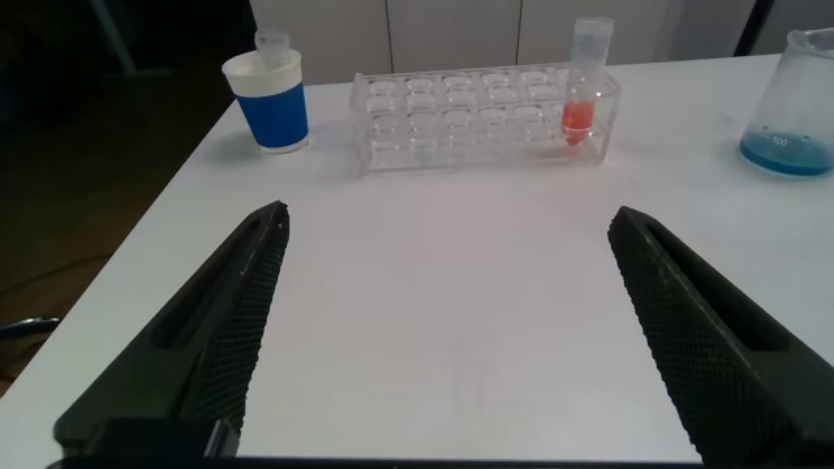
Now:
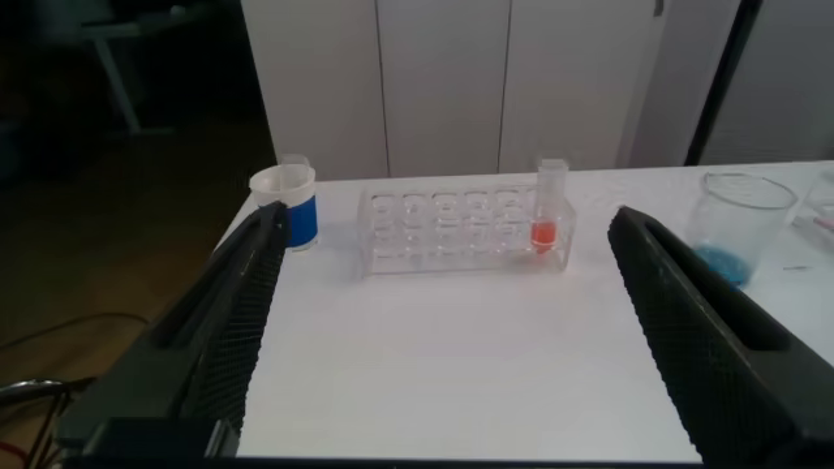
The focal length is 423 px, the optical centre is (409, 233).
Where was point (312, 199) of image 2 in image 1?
[298, 88]
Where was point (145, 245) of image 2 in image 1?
[147, 188]
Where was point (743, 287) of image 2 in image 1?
[824, 177]
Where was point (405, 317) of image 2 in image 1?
[410, 216]
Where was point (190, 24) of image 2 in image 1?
out of view
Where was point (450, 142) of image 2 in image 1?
[461, 65]
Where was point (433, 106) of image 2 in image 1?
[442, 22]
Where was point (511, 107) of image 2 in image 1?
[529, 21]
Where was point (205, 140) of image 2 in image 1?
[203, 80]
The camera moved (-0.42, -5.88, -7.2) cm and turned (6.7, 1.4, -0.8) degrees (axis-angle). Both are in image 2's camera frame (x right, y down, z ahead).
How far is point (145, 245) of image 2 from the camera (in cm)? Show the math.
Same point in image 1: (147, 188)
Lens distortion: small
With the camera's turn undone = (147, 188) rotated by (-6.7, -1.4, 0.8) degrees = (134, 234)
Parallax in x = 134 - 145 = -11 px
Pixels from centre = 134 - 409 = -275 px
Depth = (focal length * move right - pixels from centre * move ahead) / parallax = (423 * (-0.42) - (-275) * (-7.2)) / (-11) = (-177.66 - 1980) / (-11) = -2157.66 / (-11) = 196.2 cm
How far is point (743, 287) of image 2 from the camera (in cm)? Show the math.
Same point in image 1: (824, 177)
Lens distortion: small
With the camera's turn undone = (824, 177) rotated by (-6.7, -1.4, 0.8) degrees = (802, 233)
Parallax in x = 802 - 743 = 59 px
Pixels from centre = 802 - 409 = 393 px
Depth = (focal length * move right - pixels from centre * move ahead) / parallax = (423 * (-0.42) - 393 * (-7.2)) / 59 = (-177.66 - (-2829.6)) / 59 = 2651.94 / 59 = 44.9 cm
